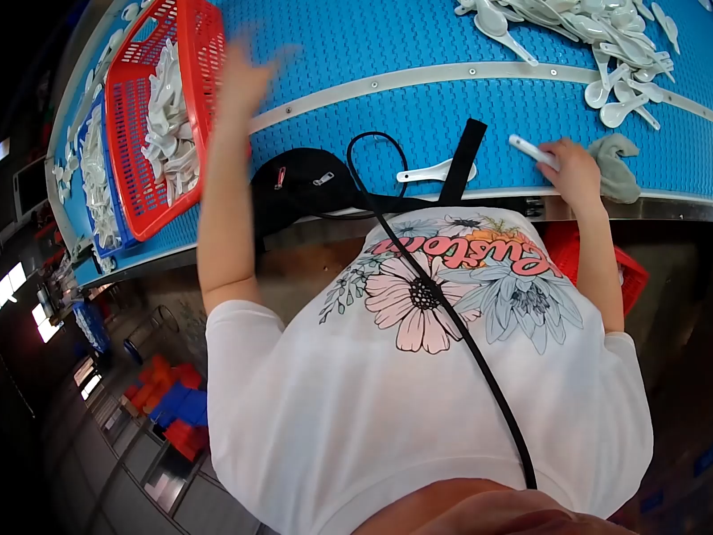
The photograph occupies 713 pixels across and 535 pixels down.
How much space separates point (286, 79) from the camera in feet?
1.357

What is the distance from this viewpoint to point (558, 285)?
19.0 centimetres

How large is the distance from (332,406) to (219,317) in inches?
6.87

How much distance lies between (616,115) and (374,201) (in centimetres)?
45.3

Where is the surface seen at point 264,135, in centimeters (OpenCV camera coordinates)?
(-19.0, -25.7, 47.6)

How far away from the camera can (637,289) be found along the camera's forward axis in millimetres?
666

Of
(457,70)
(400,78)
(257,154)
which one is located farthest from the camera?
(257,154)

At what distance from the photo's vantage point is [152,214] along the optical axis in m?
0.531

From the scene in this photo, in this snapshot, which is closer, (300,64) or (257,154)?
(300,64)

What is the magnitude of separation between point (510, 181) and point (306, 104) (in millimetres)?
378

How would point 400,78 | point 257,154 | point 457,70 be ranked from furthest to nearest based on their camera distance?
point 257,154 → point 400,78 → point 457,70

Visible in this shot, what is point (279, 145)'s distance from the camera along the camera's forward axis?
18.69 inches

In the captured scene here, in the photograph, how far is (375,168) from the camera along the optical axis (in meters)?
0.442

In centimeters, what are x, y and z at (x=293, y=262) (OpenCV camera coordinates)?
(-33.1, -2.9, 142.2)

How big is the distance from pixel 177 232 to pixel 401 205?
651mm

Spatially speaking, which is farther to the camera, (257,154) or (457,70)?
(257,154)

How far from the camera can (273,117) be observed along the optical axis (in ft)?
1.481

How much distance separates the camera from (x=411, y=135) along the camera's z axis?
1.320 feet

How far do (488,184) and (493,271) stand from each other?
9.75 inches

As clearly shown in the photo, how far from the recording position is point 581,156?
26.2 centimetres

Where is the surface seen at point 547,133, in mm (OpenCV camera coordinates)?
(297, -226, 325)

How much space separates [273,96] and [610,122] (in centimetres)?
60.2
